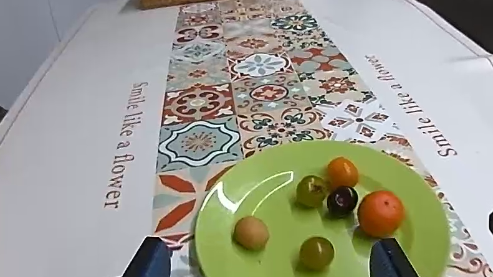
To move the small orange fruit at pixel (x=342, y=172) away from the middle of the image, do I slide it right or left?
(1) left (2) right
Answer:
2
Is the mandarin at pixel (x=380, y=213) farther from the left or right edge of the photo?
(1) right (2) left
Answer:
2
